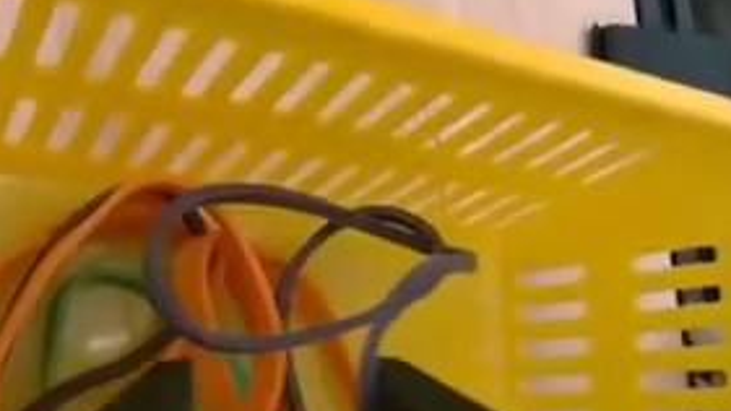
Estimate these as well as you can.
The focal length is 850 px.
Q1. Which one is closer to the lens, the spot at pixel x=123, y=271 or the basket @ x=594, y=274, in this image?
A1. The spot at pixel x=123, y=271

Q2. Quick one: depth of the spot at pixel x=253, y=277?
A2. 0.136m

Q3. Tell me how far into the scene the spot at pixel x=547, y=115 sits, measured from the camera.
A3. 0.139m

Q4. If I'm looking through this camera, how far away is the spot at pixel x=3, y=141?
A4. 0.126m

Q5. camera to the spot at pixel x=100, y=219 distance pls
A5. 0.129m

